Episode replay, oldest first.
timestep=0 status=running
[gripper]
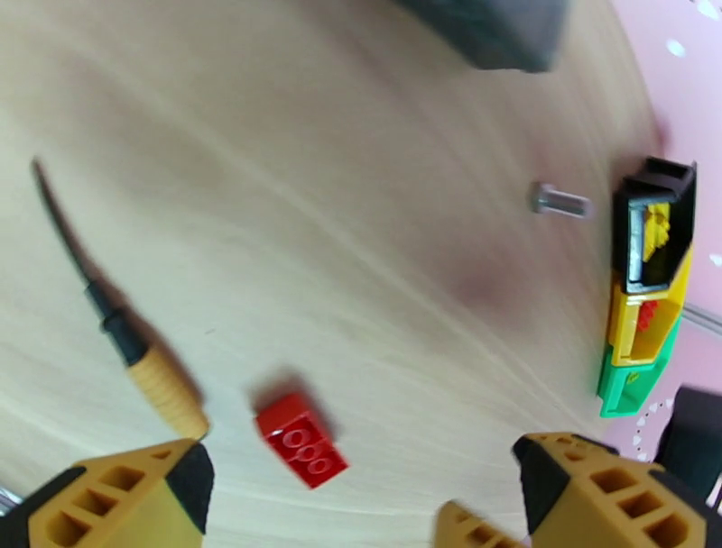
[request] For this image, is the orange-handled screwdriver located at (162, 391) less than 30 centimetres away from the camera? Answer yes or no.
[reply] Yes
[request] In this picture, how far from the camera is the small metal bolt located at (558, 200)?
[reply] 24.6 centimetres
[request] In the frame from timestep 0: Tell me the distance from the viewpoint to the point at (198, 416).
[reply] 16.9 centimetres
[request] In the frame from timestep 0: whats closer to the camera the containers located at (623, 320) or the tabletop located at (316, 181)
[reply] The tabletop
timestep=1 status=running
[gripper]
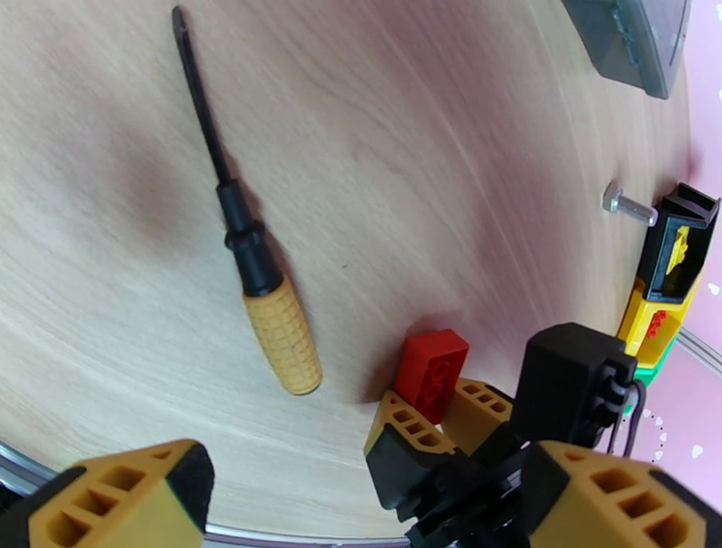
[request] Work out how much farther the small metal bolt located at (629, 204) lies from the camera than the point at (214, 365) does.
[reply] 8.8 centimetres
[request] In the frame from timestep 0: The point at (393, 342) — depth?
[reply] 24.0 centimetres
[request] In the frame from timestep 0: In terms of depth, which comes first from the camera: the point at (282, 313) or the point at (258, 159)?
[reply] The point at (258, 159)
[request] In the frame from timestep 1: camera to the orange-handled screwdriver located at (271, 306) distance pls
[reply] 13.7 centimetres
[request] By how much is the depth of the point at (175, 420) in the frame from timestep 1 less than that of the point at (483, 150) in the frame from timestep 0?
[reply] 6.9 centimetres
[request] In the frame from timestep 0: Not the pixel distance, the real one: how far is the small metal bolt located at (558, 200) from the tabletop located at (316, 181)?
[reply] 17.8 centimetres
